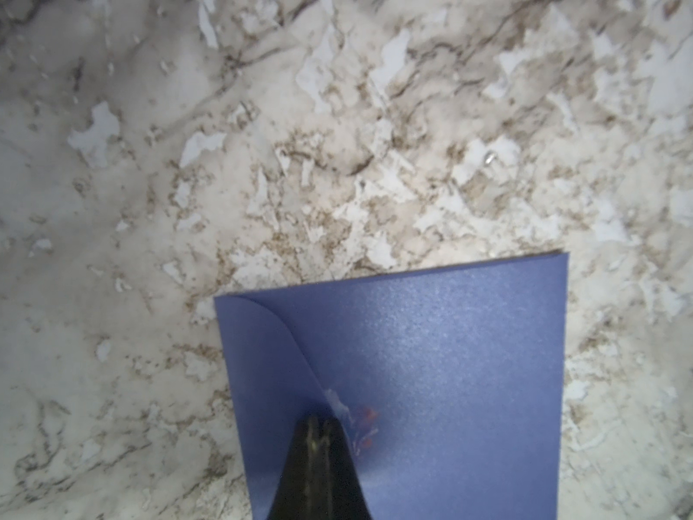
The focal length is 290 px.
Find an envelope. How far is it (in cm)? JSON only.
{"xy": [422, 354], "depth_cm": 9.3}
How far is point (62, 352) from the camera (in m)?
0.091
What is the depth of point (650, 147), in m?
0.087
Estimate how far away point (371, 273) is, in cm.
9.0
